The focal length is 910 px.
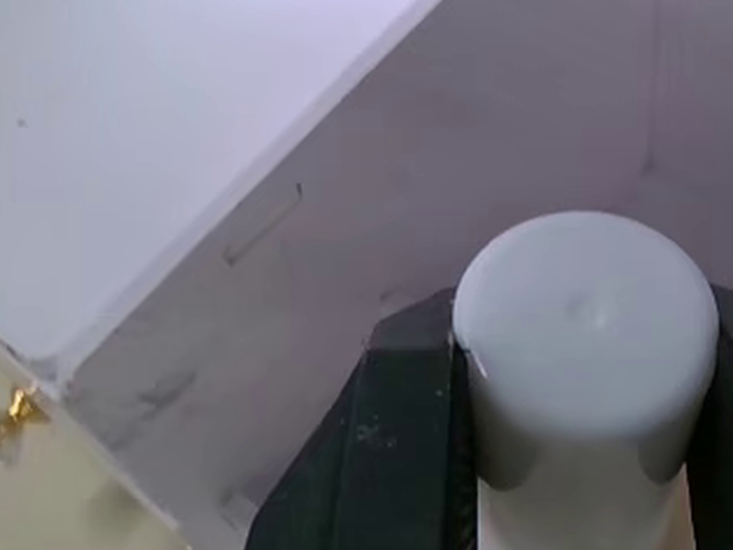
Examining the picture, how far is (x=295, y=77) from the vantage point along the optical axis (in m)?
0.185

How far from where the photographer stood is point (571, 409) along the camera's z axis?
76 mm

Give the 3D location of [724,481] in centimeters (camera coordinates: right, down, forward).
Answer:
(3.0, 1.7, 7.5)

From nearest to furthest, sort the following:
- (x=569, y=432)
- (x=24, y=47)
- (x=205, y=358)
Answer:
(x=569, y=432) → (x=205, y=358) → (x=24, y=47)

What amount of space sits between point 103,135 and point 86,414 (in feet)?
0.196

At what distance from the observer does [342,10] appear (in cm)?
19.6

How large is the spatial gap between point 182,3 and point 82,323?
8.8cm

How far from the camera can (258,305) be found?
175 millimetres

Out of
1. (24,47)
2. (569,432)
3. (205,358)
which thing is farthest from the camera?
(24,47)

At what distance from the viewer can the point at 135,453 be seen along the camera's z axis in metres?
0.168

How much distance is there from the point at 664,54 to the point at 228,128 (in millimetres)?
128

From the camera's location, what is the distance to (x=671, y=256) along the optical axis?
0.276 feet

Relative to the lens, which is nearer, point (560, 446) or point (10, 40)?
point (560, 446)

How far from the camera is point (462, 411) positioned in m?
0.074

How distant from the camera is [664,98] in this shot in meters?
0.253

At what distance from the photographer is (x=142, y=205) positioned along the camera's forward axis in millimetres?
173

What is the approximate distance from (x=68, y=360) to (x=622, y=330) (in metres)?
0.102

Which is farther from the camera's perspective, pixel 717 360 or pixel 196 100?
pixel 196 100

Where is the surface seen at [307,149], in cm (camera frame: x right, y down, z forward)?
(-1.0, -2.3, 16.7)

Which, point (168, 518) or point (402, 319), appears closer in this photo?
point (402, 319)

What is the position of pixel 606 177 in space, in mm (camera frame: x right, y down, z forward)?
(71, -29, 264)

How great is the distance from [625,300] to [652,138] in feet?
0.665
